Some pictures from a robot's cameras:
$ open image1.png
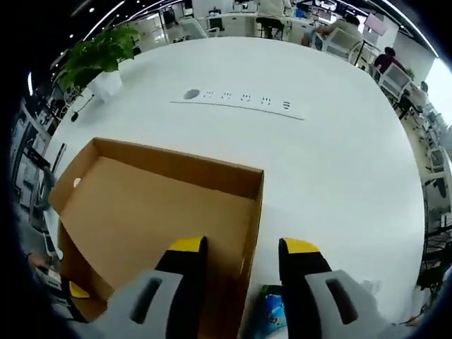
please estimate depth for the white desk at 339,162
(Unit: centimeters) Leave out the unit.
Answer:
21.3
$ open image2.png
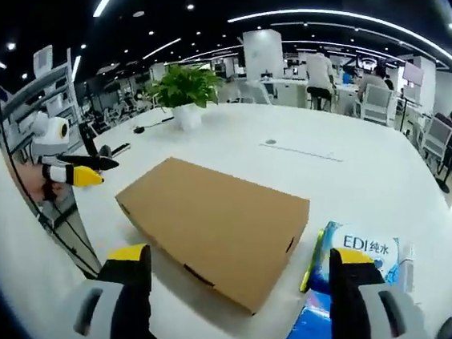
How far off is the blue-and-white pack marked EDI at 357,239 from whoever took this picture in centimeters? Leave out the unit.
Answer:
15.7
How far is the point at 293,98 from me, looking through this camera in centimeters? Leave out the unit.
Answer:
279.2
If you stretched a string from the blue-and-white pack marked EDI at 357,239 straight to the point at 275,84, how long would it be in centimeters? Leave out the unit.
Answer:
333.6
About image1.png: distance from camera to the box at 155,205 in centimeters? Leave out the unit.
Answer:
14.2
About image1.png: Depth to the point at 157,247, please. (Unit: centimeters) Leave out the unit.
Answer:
12.1
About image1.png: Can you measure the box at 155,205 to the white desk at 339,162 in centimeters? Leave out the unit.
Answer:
28.0
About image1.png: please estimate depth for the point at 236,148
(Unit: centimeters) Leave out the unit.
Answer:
23.0
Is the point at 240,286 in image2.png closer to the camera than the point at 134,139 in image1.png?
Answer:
yes
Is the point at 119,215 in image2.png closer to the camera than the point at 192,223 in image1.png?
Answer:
no
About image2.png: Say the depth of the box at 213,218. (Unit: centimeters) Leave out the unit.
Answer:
20.2
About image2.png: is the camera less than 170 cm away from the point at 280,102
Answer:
no
